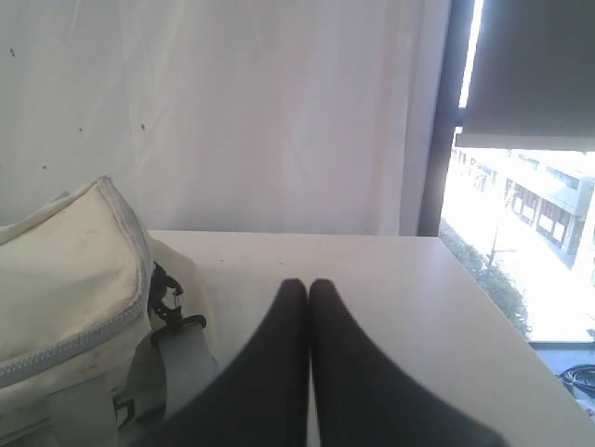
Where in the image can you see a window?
(522, 242)

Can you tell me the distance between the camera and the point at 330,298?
0.104 m

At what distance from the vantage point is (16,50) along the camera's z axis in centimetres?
69.6

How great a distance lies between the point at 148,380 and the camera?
39.1 centimetres

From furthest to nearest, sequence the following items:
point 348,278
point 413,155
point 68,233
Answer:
point 413,155, point 348,278, point 68,233

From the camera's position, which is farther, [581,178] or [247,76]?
[581,178]

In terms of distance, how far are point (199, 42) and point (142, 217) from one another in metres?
0.303

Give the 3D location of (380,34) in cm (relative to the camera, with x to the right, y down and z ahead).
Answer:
(13.3, -26.7, 73.1)

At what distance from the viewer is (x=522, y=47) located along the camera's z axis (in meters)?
1.009

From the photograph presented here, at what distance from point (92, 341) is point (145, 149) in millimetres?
476

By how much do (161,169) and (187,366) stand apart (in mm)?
455

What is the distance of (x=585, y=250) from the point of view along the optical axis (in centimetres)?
153.5

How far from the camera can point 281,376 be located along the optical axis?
7.5 cm

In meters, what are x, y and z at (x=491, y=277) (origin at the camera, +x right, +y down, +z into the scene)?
(0.663, 0.249, 1.570)

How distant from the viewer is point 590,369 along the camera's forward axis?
148.0cm

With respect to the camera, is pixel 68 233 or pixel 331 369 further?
pixel 68 233

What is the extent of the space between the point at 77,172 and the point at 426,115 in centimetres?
66.8

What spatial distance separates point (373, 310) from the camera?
551 mm
